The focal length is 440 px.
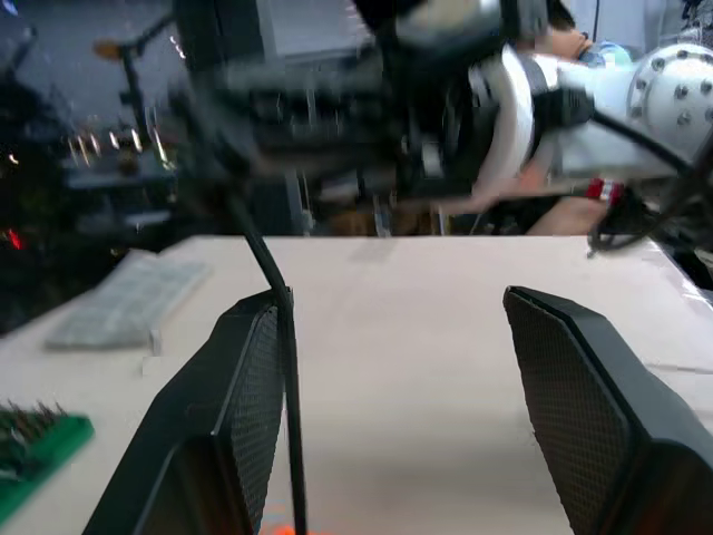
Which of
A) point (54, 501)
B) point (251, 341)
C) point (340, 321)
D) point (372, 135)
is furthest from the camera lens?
point (340, 321)

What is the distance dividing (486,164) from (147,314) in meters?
0.47

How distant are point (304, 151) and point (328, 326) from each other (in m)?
0.36

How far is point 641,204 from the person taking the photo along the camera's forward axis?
0.722ft

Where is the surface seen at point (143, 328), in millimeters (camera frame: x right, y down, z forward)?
(-236, 64, 490)

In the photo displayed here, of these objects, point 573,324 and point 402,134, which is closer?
point 573,324

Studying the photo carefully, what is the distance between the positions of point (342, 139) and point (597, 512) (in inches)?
4.42

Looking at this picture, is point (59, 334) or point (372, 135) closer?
point (372, 135)

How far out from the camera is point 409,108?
14.2cm

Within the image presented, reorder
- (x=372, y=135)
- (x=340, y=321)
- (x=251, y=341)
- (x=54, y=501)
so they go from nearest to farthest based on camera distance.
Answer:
(x=251, y=341) < (x=372, y=135) < (x=54, y=501) < (x=340, y=321)

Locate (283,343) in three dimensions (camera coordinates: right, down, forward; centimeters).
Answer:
(-1.4, 1.5, 9.0)

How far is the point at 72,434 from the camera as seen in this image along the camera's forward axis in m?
0.33

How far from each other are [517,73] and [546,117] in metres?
0.03

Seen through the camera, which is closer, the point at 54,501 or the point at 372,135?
the point at 372,135

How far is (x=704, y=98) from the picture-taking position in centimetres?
18.5

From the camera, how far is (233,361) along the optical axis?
0.222 ft

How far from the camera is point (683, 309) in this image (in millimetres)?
429

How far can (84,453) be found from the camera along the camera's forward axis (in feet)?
1.06

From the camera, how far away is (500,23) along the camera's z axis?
13.1 centimetres

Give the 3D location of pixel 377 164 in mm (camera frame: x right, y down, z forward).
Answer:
(8, -35, 147)

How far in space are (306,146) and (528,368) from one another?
87mm

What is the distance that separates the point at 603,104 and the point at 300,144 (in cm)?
14.1

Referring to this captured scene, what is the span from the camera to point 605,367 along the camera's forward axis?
6.5cm
